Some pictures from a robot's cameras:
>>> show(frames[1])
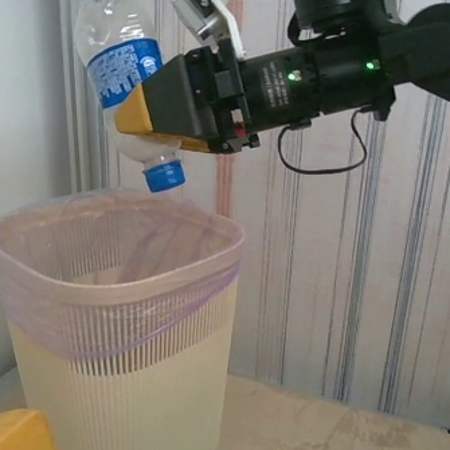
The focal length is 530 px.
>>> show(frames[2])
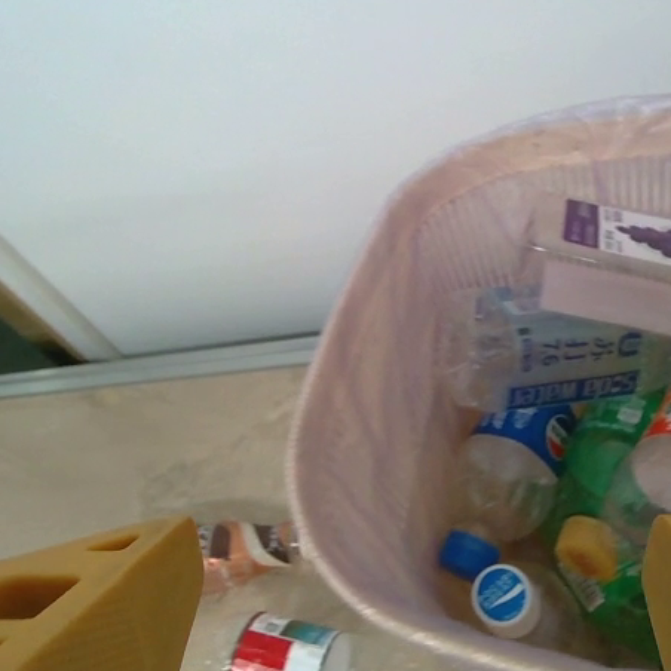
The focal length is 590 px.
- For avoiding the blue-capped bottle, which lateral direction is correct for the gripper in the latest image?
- Left
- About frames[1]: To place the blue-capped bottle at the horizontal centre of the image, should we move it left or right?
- Right
